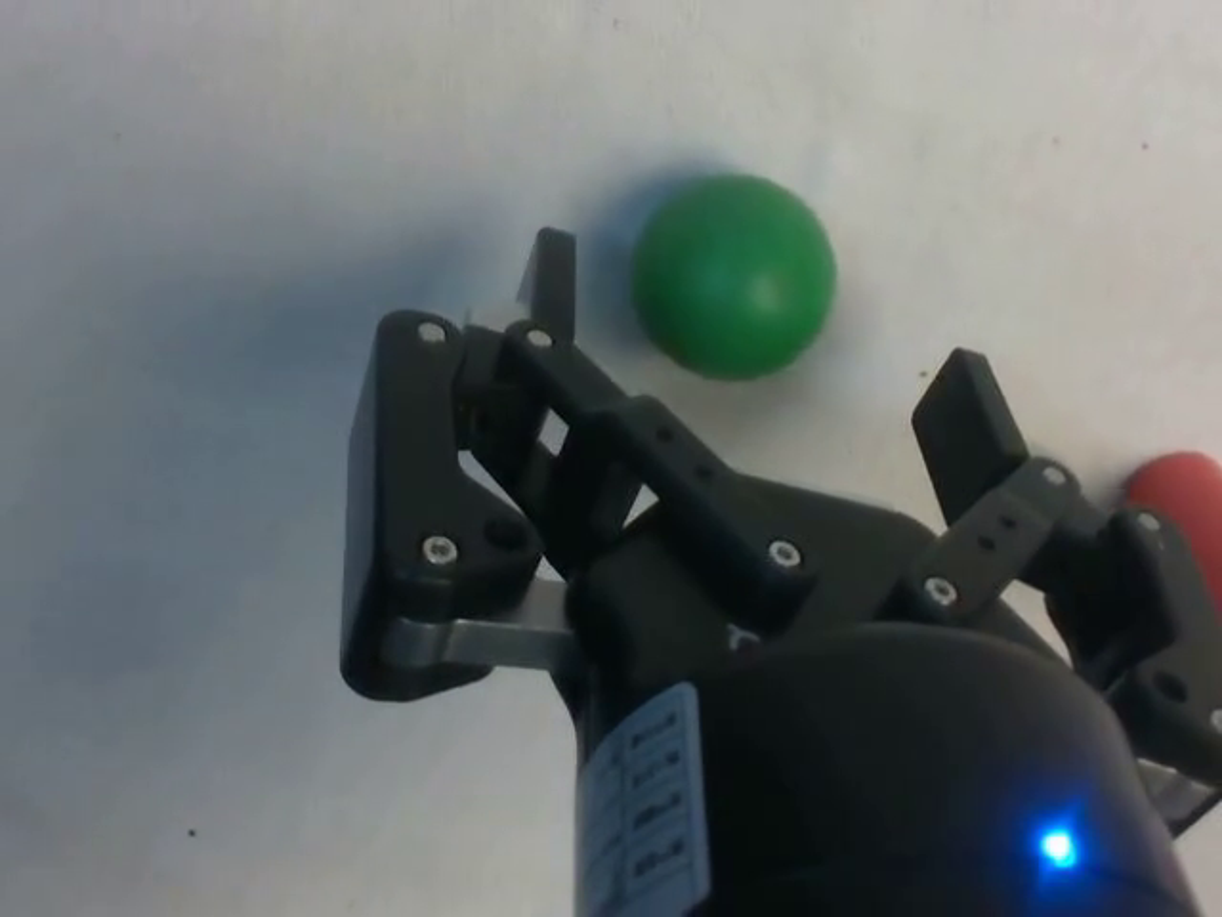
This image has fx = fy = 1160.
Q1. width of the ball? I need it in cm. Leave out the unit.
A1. 4.4

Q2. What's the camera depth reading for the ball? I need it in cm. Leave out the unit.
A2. 23.8

